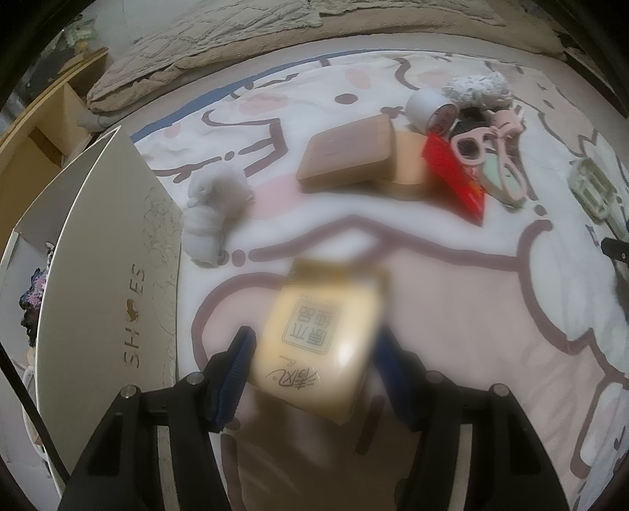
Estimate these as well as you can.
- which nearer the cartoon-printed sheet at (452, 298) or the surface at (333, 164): the cartoon-printed sheet at (452, 298)
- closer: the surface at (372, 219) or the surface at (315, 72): the surface at (372, 219)
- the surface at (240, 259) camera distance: 0.164 m
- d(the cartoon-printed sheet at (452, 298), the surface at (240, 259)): 0.139 m
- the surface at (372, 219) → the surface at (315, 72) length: 0.231 m
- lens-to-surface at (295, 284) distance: 0.116 m
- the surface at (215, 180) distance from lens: 0.141 m
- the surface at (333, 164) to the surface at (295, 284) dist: 0.090 m
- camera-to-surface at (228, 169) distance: 0.150 m
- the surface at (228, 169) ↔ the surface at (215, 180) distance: 0.016 m
